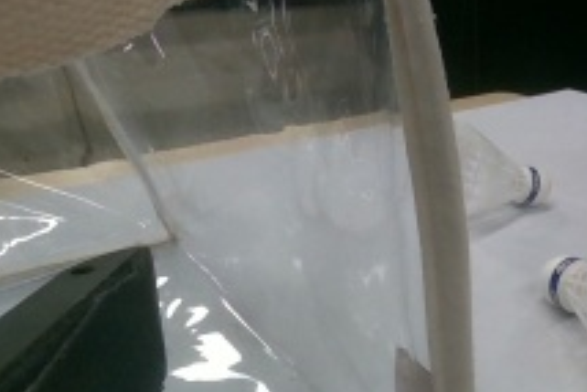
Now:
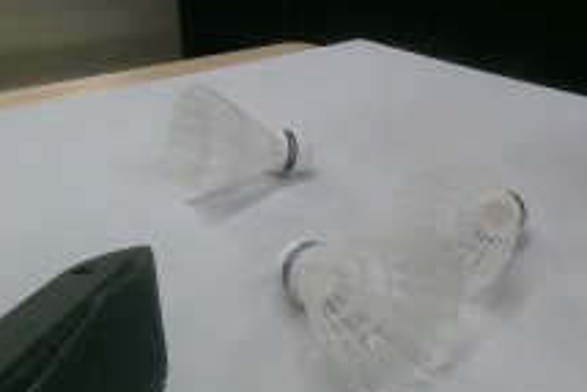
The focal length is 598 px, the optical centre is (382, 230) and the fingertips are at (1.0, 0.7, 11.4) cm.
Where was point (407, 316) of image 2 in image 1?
out of view
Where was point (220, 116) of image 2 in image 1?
[484, 152]
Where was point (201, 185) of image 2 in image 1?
[468, 208]
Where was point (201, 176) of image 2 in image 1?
[468, 201]
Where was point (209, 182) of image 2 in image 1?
[473, 206]
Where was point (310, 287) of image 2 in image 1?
[583, 293]
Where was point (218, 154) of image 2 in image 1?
[481, 184]
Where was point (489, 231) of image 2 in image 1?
out of view
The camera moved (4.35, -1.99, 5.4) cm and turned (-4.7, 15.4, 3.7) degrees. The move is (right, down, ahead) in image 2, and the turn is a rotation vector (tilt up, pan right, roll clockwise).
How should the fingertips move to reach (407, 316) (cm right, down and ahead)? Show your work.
Same point in image 1: out of view, so can't triangulate
Estimated depth ≈ 24.0 cm
Right of the camera = (x - centre x) · depth / focal length = (407 - 382) · 24.0 / 598 = 1.0 cm
Down from the camera = (y - centre y) · depth / focal length = (316 - 230) · 24.0 / 598 = 3.5 cm
Offset = (right, down, depth) - fingertips = (1.0, 3.5, 24.0) - (1.0, 0.7, 11.4) = (0.0, 2.8, 12.6) cm
Is that point where the fingertips would close? no
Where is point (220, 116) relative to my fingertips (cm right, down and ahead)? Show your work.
Same point in image 1: (484, 152)
Lens distortion: small
Without the rotation = (484, 152) rotated by (4.7, -15.4, -3.7) degrees = (316, 101)
Shift in x = 316 - 220 = 96 px
Pixels from centre = 316 - 382 = -66 px
Depth = (focal length · move right - pixels from centre · move ahead) / shift = (598 · 4.35 - (-66) · 5.4) / 96 = (2601.3 - (-356.4)) / 96 = 2957.7 / 96 = 30.8 cm
Right of the camera = (x - centre x) · depth / focal length = (220 - 382) · 30.8 / 598 = -8.3 cm
Down from the camera = (y - centre y) · depth / focal length = (116 - 230) · 30.8 / 598 = -5.9 cm
Offset = (right, down, depth) - fingertips = (-8.3, -5.9, 30.8) - (1.0, 0.7, 11.4) = (-9.3, -6.6, 19.4) cm
Is that point where the fingertips would close? no
